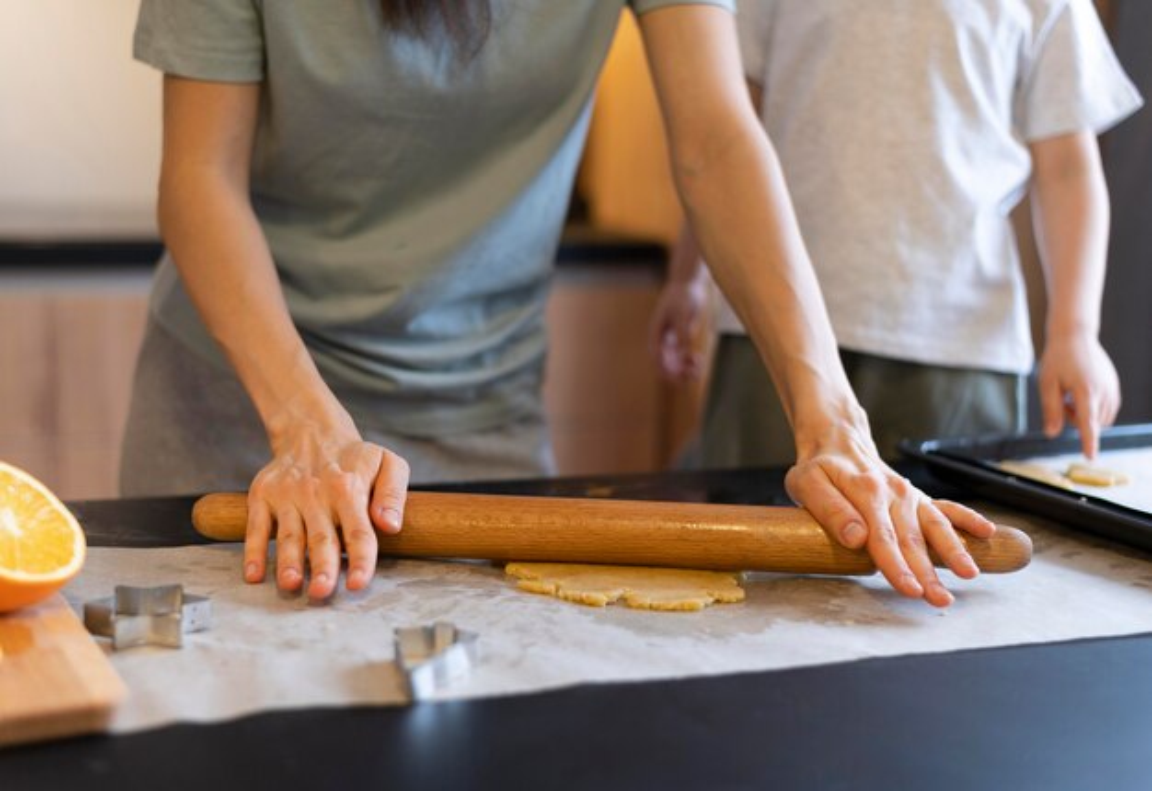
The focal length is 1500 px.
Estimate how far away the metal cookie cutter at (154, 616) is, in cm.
85.3
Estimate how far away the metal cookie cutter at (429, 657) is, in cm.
81.1
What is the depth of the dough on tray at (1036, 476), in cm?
127.0
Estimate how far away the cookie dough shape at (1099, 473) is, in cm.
125.8
